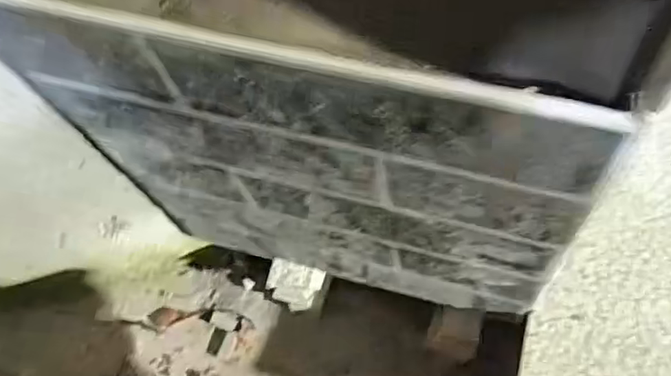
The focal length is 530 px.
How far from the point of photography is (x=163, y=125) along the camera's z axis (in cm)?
30.8

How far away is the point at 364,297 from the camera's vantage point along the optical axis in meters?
0.53

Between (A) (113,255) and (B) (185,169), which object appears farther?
(A) (113,255)

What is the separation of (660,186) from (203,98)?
1.263 ft

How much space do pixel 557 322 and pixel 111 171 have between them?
34.8 cm

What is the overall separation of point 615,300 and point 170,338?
0.41m

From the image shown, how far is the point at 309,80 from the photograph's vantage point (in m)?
0.21

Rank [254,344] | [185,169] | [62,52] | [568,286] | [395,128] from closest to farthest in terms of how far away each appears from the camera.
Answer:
[395,128] < [62,52] < [185,169] < [568,286] < [254,344]

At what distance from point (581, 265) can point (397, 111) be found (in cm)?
28.0

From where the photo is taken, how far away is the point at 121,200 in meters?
0.45

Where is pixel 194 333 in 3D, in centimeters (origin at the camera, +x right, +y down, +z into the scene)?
(-13.2, 14.0, 55.1)

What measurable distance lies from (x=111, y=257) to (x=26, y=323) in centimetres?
12.4

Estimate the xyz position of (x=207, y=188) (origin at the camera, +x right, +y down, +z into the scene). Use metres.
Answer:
(-0.084, -0.001, 0.376)

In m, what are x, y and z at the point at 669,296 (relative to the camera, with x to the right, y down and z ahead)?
(0.261, 0.086, 0.388)

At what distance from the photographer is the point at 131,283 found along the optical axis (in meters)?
0.58

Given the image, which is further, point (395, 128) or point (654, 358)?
point (654, 358)

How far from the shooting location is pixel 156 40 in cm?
23.4

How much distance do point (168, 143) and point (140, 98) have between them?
0.152 ft

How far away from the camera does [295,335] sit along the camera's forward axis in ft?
1.76

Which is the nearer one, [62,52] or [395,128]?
[395,128]

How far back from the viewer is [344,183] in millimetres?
296

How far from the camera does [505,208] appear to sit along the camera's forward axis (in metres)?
0.25

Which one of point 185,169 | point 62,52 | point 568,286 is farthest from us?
point 568,286
